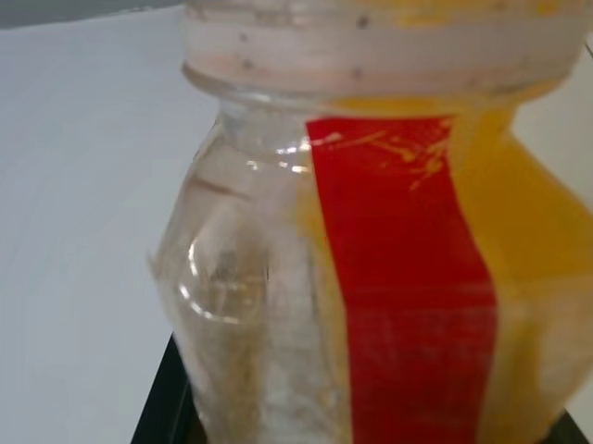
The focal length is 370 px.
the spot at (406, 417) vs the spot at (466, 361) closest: the spot at (406, 417)
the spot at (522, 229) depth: 19 cm
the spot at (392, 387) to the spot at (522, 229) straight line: 14 cm
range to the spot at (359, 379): 9 cm
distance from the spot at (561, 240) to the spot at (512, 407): 13 cm
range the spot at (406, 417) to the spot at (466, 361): 4 cm
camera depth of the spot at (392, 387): 9 cm
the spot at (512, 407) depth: 9 cm
